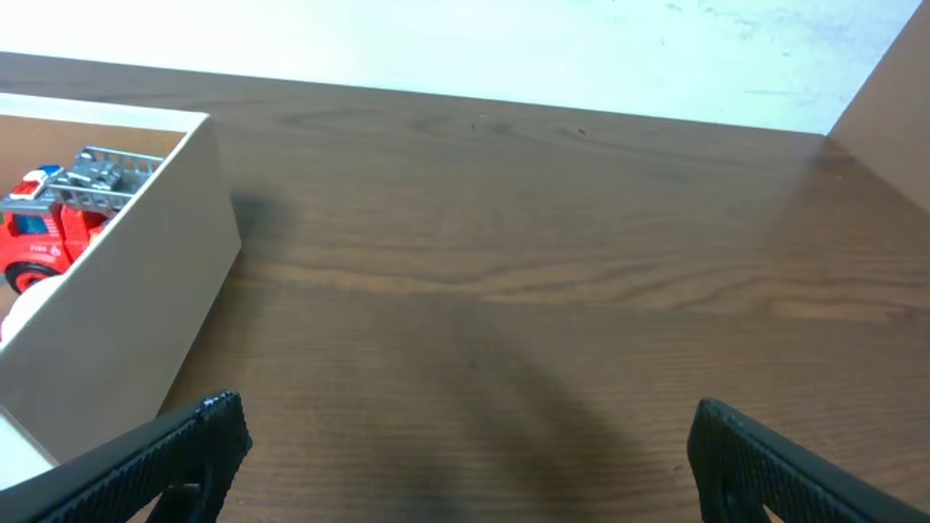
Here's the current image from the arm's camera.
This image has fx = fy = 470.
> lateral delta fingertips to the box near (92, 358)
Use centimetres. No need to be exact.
Left: 15 centimetres.
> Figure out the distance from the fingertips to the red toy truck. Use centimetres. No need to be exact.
~27 centimetres.
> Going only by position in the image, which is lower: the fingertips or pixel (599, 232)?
The fingertips.
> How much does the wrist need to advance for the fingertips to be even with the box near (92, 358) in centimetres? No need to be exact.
~8 centimetres.
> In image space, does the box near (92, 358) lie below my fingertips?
No.
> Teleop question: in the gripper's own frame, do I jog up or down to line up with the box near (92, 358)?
Down.
